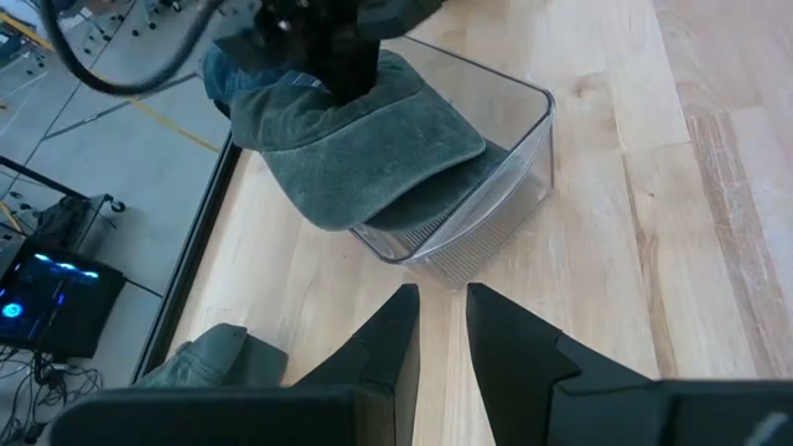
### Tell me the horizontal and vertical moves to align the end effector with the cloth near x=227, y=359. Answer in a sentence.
The planar move that aligns the end effector with the cloth near x=227, y=359 is 158 mm left and 167 mm down.

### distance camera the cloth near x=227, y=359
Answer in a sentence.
The picture puts the cloth near x=227, y=359 at a depth of 341 mm.

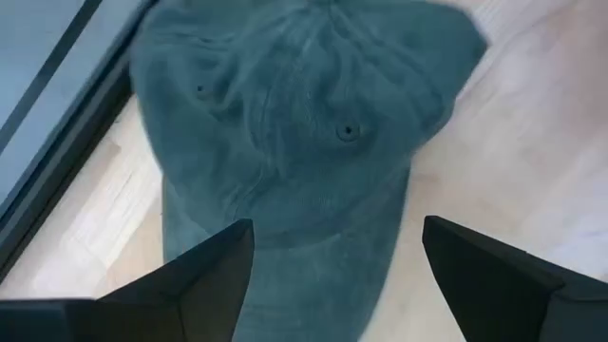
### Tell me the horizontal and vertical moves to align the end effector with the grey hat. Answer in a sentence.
The planar move that aligns the end effector with the grey hat is 15 mm left and 43 mm up.

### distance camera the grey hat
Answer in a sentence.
The picture puts the grey hat at a depth of 142 mm.

